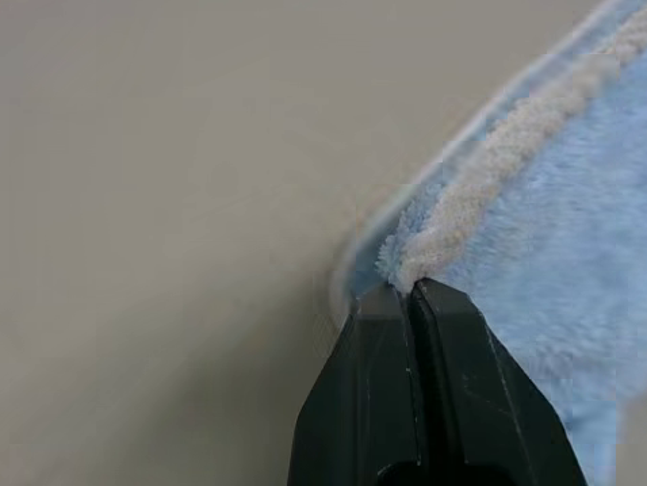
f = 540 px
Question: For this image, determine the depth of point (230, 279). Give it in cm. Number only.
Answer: 18.8

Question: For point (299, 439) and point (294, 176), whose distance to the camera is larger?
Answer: point (294, 176)

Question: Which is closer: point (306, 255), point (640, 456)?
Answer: point (640, 456)

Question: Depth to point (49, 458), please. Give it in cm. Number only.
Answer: 16.7

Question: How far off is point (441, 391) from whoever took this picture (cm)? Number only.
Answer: 6.5

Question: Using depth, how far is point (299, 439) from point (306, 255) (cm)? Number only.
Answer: 12.3

